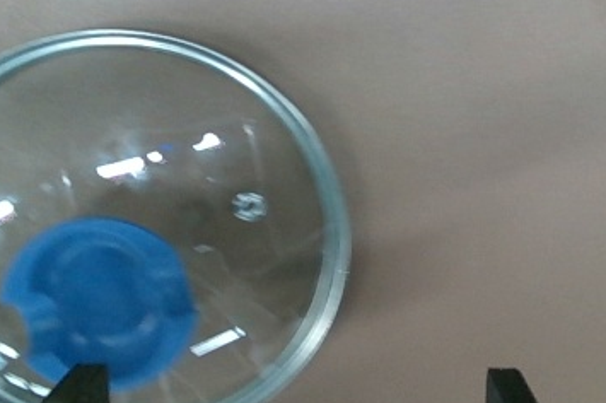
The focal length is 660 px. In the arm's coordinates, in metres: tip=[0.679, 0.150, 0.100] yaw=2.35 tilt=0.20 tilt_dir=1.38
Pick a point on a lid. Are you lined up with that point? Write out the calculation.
Lid: at (115, 200)
Where the gripper would land: (284, 220)
Error right in the image ≈ -0.066 m
Error up in the image ≈ 0.013 m
Image right, in the arm's axes = (cos(yaw), sin(yaw)) = (cos(2.35), sin(2.35)) = (-0.703, 0.711)
Image up, in the arm's axes = (-sin(yaw), cos(yaw)) = (-0.711, -0.703)
Move = error right · image right + error up · image up = -0.066 · (-0.703, 0.711) + 0.013 · (-0.711, -0.703) = (0.037, -0.056) m
Goal = tip + move = (0.679, 0.150) + (0.037, -0.056) = (0.716, 0.094) m
Length of the move = √(0.037² + (-0.056)²) = 0.067 m
Lined up (within 0.02 m)? 0.067 ≥ 0.02, so no
